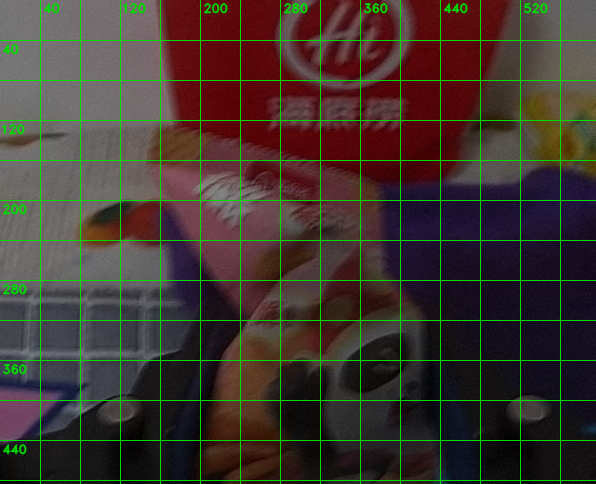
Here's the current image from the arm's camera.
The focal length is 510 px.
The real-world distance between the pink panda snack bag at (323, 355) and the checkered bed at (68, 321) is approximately 29 cm.
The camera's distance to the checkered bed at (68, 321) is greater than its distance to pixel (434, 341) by 23 cm.
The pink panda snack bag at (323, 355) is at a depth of 9 cm.
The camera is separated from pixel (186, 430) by 8 cm.
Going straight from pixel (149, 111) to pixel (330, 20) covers 24 cm.
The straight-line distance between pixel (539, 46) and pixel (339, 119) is 27 cm.
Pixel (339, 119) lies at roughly 35 cm from the camera.
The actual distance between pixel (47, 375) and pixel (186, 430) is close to 28 cm.
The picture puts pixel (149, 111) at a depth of 46 cm.
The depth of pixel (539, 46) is 46 cm.
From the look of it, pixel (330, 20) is 28 cm from the camera.
